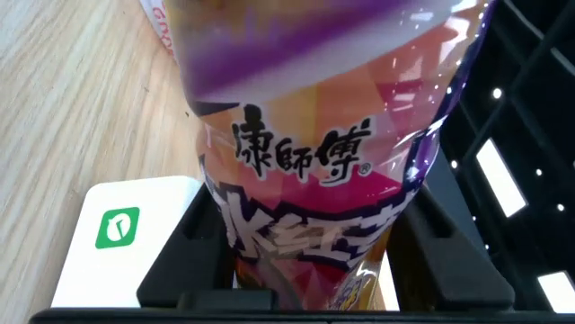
checking depth order, pixel <287, 237> or pixel <22, 141> nearer the camera?
Pixel <287, 237>.
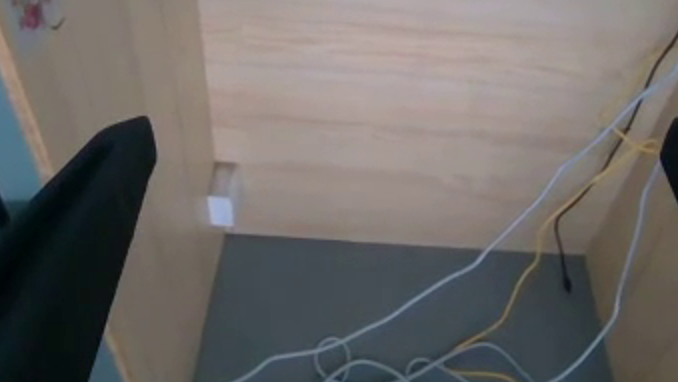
checking depth order, pixel <655, 273> or pixel <527, 333> nearer the camera?
Pixel <655, 273>.
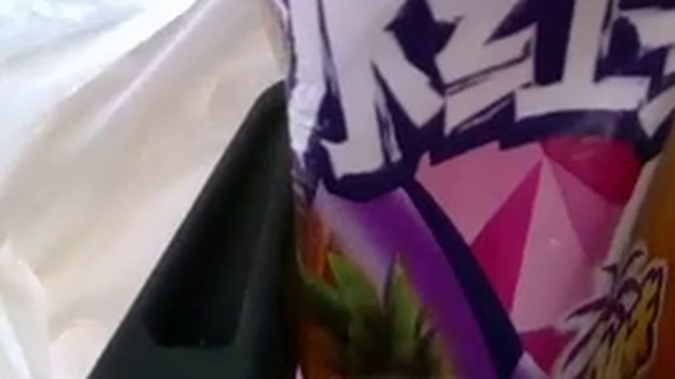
checking depth order, pixel <274, 258> or pixel <481, 61> nearer the camera?
Pixel <481, 61>.
